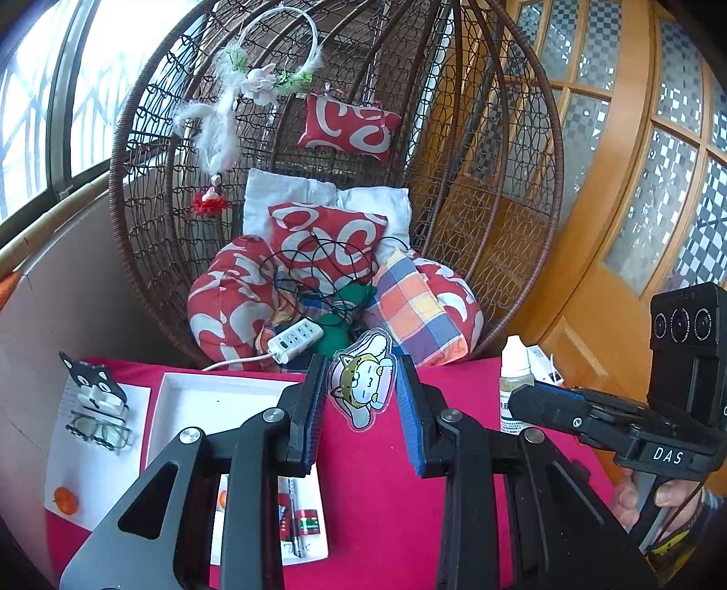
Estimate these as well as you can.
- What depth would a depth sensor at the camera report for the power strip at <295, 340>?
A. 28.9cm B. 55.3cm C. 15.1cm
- B
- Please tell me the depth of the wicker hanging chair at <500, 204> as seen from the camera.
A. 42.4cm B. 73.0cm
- B
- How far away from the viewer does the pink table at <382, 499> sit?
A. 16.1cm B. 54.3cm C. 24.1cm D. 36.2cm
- D
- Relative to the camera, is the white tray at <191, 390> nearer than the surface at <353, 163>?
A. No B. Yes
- B
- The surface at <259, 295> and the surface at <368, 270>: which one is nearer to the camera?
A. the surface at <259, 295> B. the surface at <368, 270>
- A
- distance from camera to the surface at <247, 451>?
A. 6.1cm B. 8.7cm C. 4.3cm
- A
